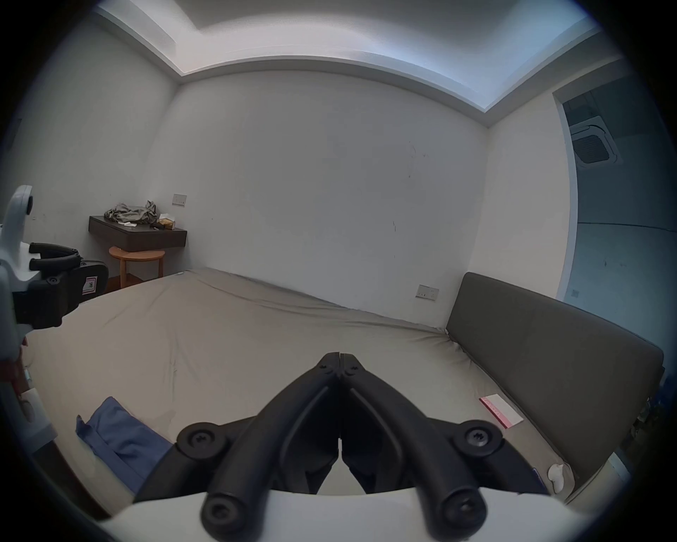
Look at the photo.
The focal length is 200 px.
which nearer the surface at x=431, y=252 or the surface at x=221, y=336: the surface at x=221, y=336
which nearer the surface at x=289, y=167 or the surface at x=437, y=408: the surface at x=437, y=408
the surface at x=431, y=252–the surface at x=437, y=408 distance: 1.08 metres
